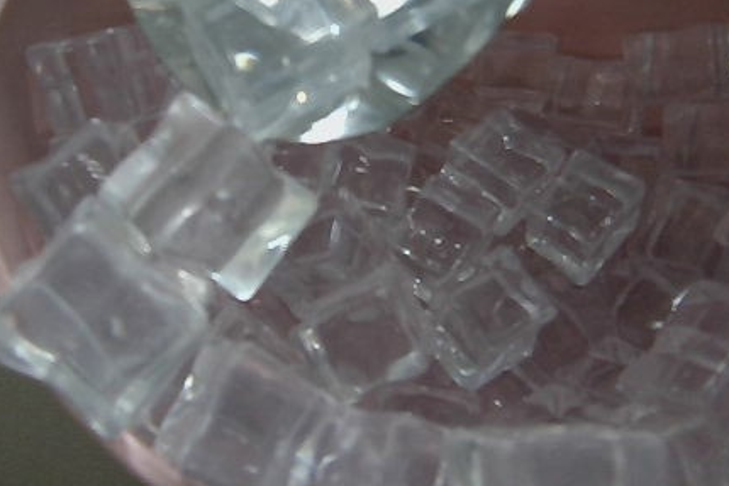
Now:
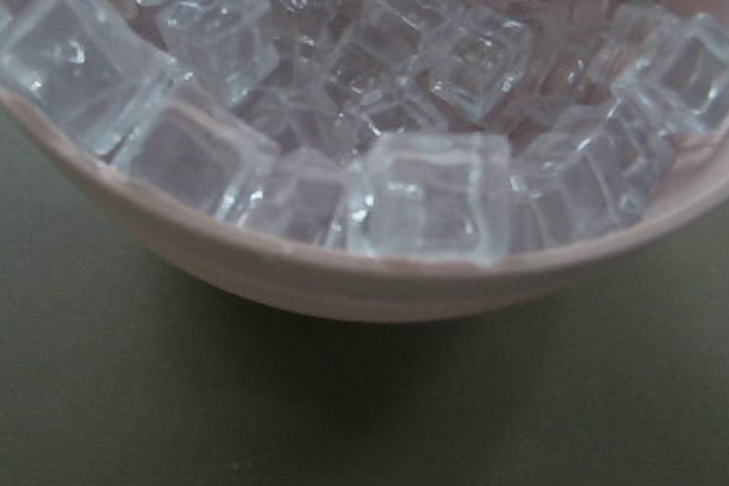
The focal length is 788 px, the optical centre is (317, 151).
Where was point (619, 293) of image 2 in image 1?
hidden
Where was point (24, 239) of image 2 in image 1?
hidden
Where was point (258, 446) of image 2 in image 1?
out of view
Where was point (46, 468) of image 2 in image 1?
out of view
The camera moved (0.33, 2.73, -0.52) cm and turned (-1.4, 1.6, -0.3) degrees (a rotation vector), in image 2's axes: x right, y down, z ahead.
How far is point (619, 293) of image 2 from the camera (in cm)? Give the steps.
Same point in image 1: hidden, so can't triangulate
Depth by eye ≈ 22.5 cm
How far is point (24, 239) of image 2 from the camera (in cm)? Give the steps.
Same point in image 1: hidden, so can't triangulate
Depth by eye ≈ 22.4 cm
